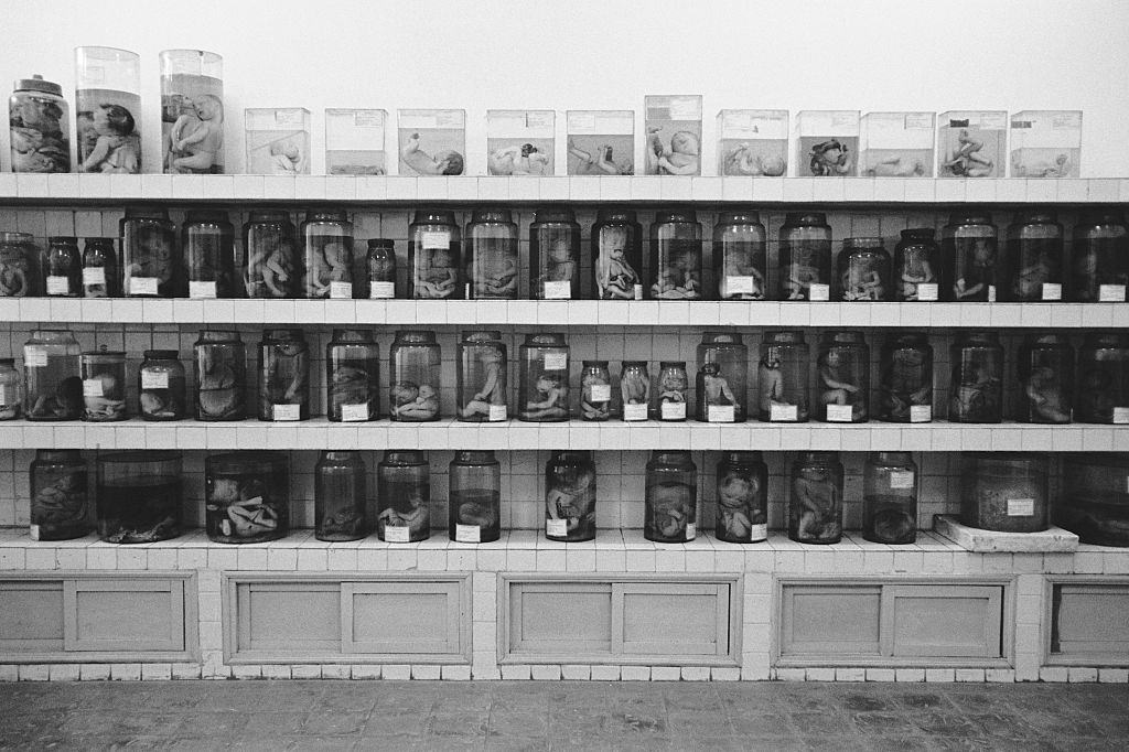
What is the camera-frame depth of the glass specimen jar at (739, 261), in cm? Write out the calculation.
Edges: (740, 211), (739, 300)
True size across the view ≈ 31.5 cm
Size in pixels = sqrt((740 - 739)^2 + (300 - 211)^2) = 89 px
Focal length ≈ 800 px
Depth = focal length * true size / size in pixels = 800 * 31.5 / 89 = 283.1 cm
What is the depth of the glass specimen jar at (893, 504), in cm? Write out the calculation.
Edges: (891, 451), (889, 545)
True size across the view ≈ 34.1 cm
Size in pixels = sqrt((891 - 889)^2 + (545 - 451)^2) = 94 px
Depth = focal length * true size / size in pixels = 800 * 34.1 / 94 = 290.2 cm
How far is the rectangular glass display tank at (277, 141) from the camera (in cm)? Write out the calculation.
Edges: (277, 108), (277, 174)
True size across the view ≈ 23.1 cm
Size in pixels = 174 - 108 = 66 px
Depth = focal length * true size / size in pixels = 800 * 23.1 / 66 = 280.0 cm
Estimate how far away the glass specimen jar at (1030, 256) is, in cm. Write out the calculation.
Edges: (1033, 211), (1033, 302)
True size across the view ≈ 32.3 cm
Size in pixels = 302 - 211 = 91 px
Depth = focal length * true size / size in pixels = 800 * 32.3 / 91 = 284.0 cm
